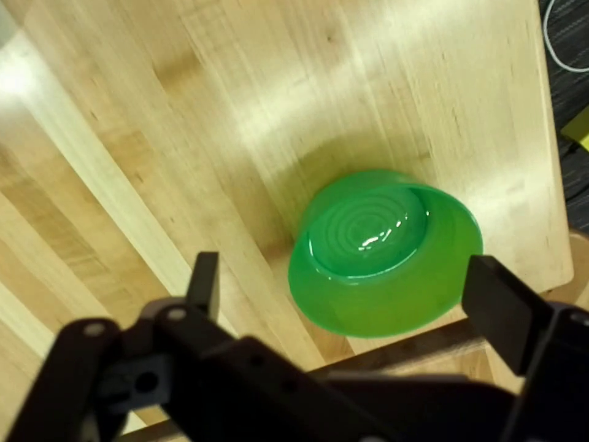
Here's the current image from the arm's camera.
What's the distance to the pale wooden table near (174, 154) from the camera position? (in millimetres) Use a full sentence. The z-distance from the camera to the pale wooden table near (174, 154) is 278 millimeters.
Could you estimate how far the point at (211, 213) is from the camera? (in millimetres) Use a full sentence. Seen from the camera, the point at (211, 213) lies at a depth of 302 millimeters.
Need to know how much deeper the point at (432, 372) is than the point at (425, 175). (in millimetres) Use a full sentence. Compared with the point at (425, 175), the point at (432, 372) is farther from the lens by 90 millimeters.
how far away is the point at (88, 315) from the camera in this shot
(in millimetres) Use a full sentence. In camera coordinates, the point at (88, 315) has a depth of 334 millimeters.
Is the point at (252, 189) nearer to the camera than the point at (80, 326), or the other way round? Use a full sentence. For the point at (80, 326) versus the point at (252, 189), closer to the camera is the point at (80, 326).
